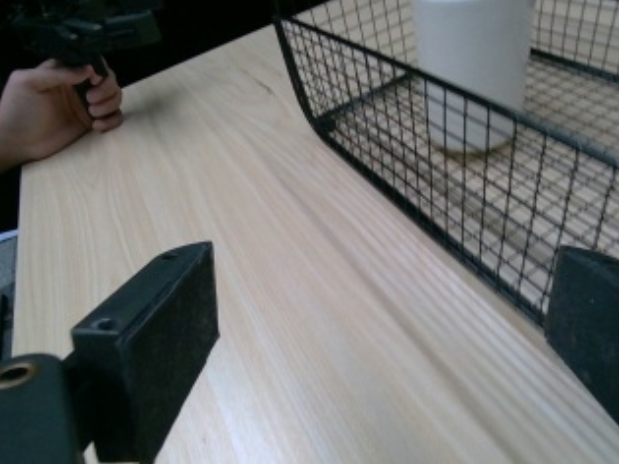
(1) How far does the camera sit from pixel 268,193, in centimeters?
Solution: approximately 32.9 cm
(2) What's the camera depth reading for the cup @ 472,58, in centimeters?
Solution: approximately 23.4 cm
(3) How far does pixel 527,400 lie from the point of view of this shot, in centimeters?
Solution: approximately 17.8 cm
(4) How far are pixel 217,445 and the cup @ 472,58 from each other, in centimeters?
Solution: approximately 24.1 cm
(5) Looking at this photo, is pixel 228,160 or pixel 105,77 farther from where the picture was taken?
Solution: pixel 105,77
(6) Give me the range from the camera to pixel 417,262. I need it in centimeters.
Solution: approximately 24.5 cm
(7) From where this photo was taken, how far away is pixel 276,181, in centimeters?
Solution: approximately 33.7 cm
